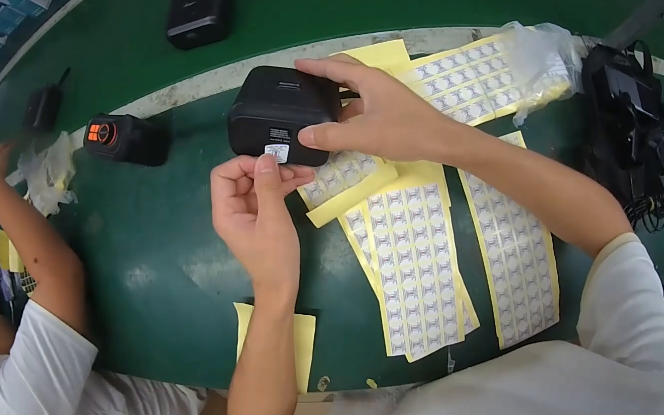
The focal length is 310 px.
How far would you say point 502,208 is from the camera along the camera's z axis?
1.017ft

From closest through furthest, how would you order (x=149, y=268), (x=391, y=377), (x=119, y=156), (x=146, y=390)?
(x=119, y=156), (x=391, y=377), (x=149, y=268), (x=146, y=390)

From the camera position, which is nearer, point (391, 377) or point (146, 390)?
point (391, 377)

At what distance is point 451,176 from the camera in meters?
0.322

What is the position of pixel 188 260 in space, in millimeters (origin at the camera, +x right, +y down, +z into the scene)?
(-183, 67, 356)

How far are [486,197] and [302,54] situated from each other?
0.275m

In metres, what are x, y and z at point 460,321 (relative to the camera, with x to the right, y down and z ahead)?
(0.150, 0.129, 0.312)

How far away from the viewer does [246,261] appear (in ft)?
0.775

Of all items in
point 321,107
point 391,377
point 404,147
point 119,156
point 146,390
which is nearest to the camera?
point 404,147

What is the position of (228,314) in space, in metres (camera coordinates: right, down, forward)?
(-0.130, 0.134, 0.352)

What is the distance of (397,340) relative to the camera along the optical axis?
31.9 centimetres

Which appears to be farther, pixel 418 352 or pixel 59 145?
pixel 59 145

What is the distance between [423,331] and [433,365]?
0.050 metres

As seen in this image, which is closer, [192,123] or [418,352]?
[418,352]

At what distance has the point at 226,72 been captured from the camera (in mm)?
356

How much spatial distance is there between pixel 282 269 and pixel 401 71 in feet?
0.817

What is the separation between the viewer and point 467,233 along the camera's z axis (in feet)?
1.040

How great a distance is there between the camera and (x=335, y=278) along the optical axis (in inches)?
13.33

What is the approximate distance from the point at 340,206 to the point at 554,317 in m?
0.309

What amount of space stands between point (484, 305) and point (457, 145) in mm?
206

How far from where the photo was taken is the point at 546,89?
0.284 meters

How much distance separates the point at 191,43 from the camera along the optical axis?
34.9cm

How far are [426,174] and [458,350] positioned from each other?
0.687ft
